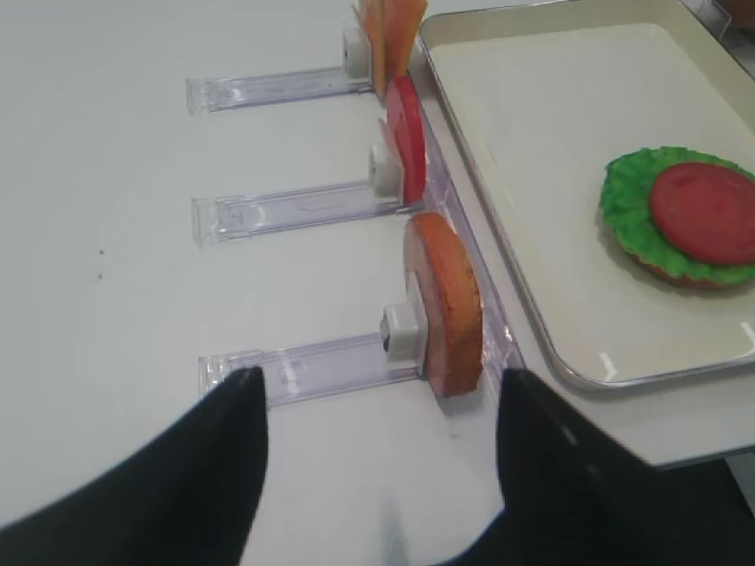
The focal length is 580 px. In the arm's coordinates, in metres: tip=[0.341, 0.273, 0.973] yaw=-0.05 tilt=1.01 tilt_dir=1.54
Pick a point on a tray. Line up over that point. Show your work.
Tray: pixel (555, 89)
Where the gripper would land: (392, 560)
Error right in the image ~ 0.145 m
Error up in the image ~ 0.353 m
Image right, in the arm's axes = (cos(yaw), sin(yaw)) = (cos(-0.05), sin(-0.05)) = (0.999, -0.050)
Image up, in the arm's axes = (-sin(yaw), cos(yaw)) = (0.050, 0.999)
Move = error right * image right + error up * image up = 0.145 * (0.999, -0.050) + 0.353 * (0.050, 0.999) = (0.163, 0.345) m
Target = tip + move = (0.341, 0.273) + (0.163, 0.345) = (0.504, 0.618) m
Distance to move = sqrt(0.163**2 + 0.345**2) = 0.382 m
Lined up before moving (within 0.02 m)? 0.382 >= 0.02, so no
